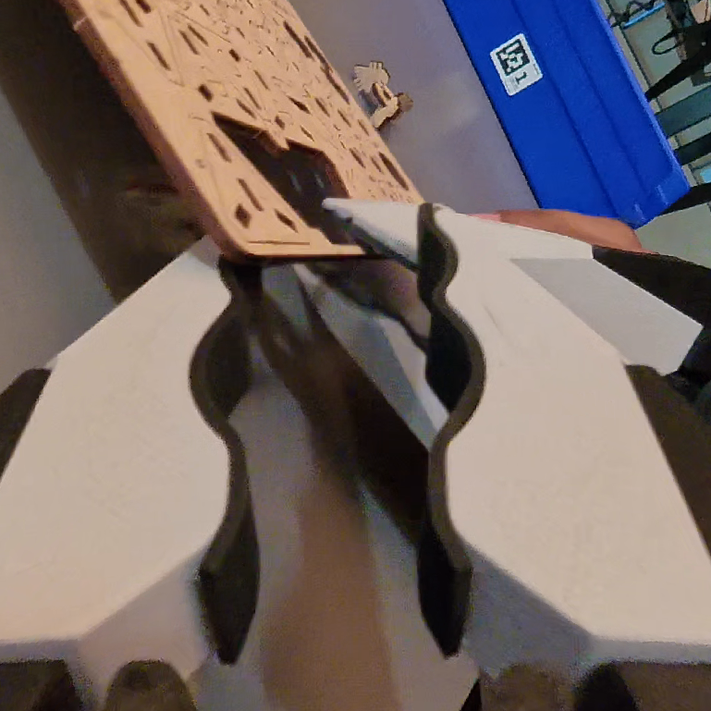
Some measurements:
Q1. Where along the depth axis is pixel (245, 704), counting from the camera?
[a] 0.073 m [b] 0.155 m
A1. b

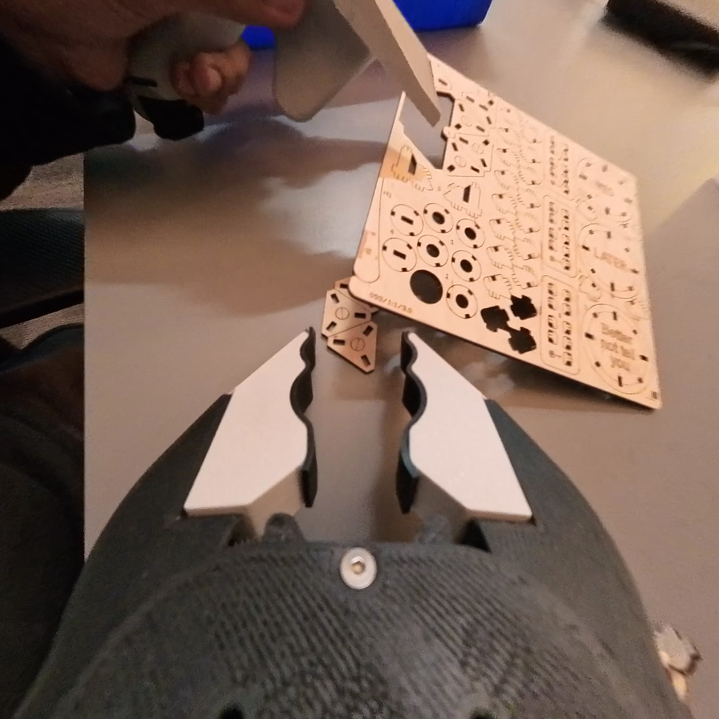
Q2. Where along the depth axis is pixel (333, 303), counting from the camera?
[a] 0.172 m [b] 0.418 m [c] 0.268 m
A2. a

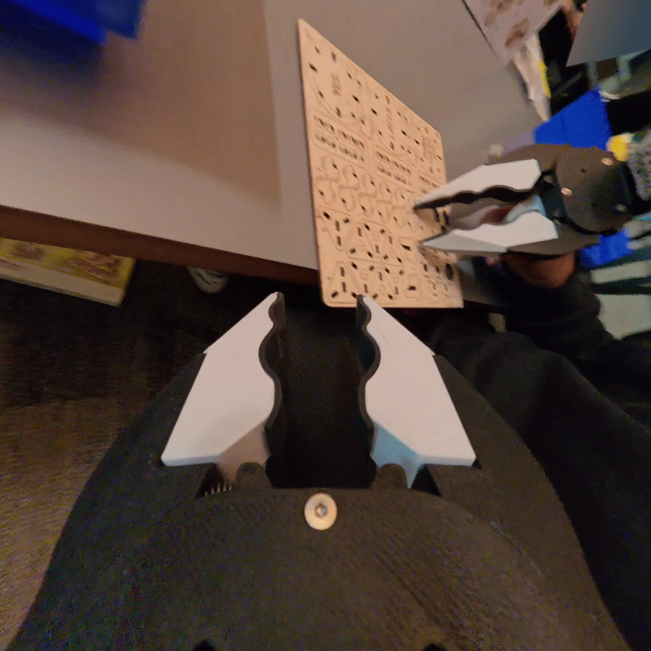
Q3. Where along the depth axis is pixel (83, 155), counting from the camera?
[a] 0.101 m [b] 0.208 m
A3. a

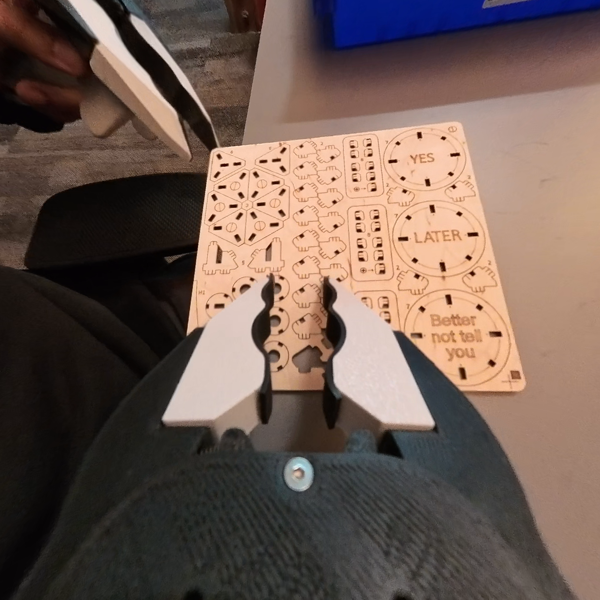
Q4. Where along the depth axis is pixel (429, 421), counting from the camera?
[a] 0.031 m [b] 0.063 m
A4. b

